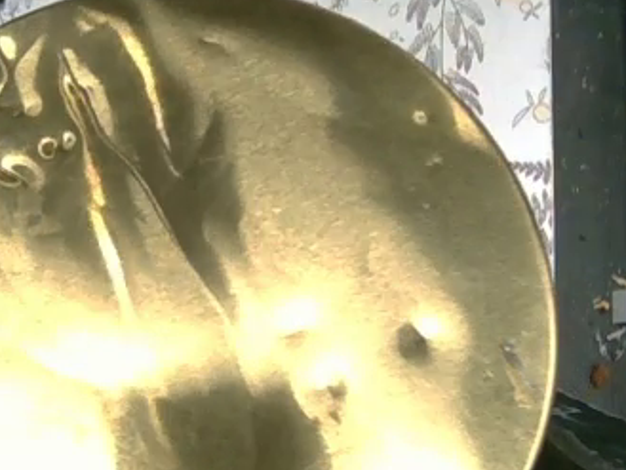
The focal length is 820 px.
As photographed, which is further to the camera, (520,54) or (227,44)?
(520,54)

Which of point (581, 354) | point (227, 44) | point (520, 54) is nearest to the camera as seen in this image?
point (227, 44)

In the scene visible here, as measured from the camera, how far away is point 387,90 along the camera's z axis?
9.9cm

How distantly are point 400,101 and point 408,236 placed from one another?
1.7cm

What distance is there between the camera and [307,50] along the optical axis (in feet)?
0.331

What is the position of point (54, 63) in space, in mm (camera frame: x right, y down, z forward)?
(-31, -21, 96)

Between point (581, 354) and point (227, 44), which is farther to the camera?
point (581, 354)

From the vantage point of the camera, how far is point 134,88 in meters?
0.095

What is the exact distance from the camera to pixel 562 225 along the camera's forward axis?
14.23 inches

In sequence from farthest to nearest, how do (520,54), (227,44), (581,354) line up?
(520,54)
(581,354)
(227,44)

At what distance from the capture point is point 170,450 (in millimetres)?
79

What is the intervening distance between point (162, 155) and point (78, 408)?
0.030 meters

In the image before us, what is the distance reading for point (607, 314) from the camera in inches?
14.08

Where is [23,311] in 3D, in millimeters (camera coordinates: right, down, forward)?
(-30, 8, 83)

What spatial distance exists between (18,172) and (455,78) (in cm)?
30.8

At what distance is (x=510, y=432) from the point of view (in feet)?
0.278

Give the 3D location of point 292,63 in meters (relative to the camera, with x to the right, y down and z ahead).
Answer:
(-0.003, -0.021, 0.100)

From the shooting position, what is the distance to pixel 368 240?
0.298 ft

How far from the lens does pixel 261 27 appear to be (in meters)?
0.102

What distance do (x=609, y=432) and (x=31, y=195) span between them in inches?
2.77

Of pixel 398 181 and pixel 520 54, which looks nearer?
pixel 398 181

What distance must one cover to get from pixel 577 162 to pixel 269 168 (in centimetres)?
30.3
